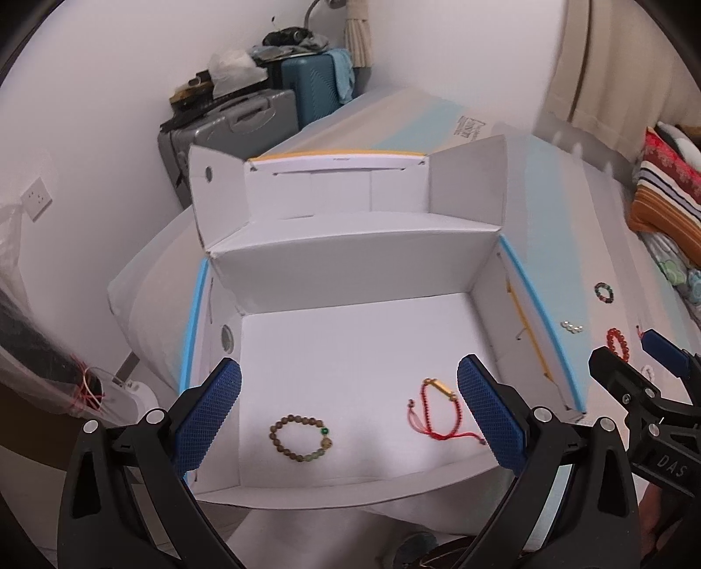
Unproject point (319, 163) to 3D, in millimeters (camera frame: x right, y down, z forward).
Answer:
(-52, -218, 438)

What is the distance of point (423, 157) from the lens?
0.458 meters

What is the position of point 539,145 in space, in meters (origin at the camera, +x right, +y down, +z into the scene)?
(0.796, -0.594, 0.791)

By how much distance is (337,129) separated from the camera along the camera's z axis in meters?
0.699

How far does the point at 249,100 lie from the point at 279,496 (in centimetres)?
94.5

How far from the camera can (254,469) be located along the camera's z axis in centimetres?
22.9

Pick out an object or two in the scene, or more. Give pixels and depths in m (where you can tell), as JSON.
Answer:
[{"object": "brown bead bracelet", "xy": [301, 438]}, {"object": "open white box", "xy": [351, 271], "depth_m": 0.305}, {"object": "gold bar", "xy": [440, 387], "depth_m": 0.284}]

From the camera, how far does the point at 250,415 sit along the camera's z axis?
0.267 meters

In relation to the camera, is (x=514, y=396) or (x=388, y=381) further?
(x=388, y=381)

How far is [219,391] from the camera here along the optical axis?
0.293 ft

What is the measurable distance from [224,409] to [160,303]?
0.360 m

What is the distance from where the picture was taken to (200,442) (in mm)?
69

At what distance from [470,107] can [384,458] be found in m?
1.308

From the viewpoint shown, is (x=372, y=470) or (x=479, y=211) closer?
(x=372, y=470)

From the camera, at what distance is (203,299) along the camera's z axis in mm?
229

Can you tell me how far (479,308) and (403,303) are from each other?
109mm

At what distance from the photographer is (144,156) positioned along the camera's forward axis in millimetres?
600
